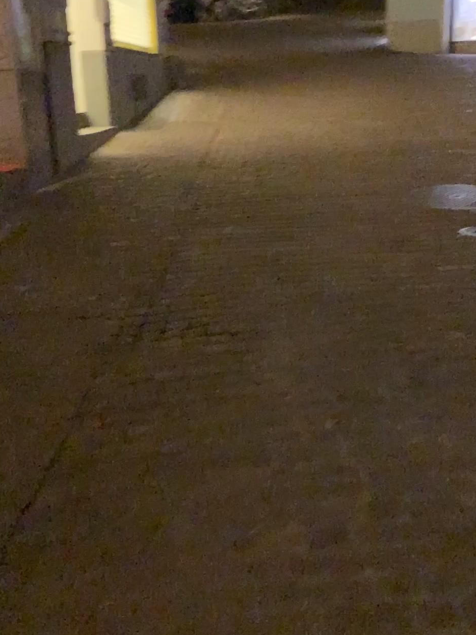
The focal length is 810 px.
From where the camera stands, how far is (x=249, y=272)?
4208mm

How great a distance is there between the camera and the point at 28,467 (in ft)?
8.39

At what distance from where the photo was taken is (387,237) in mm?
4658

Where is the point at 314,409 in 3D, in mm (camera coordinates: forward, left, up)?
(2787, -266, -320)

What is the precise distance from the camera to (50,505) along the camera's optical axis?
235 centimetres

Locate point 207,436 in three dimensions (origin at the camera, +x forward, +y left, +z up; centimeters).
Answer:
(267, 10, -39)

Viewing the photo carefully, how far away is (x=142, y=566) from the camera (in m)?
2.06

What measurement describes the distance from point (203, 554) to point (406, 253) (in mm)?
2680

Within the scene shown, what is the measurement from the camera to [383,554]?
2037mm

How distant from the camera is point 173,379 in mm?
3092

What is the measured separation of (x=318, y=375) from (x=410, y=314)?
728mm

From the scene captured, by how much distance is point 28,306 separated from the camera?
12.6 feet

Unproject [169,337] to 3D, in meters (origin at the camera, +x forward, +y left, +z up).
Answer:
(3.47, 0.29, -0.08)

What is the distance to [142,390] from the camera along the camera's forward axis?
9.91ft
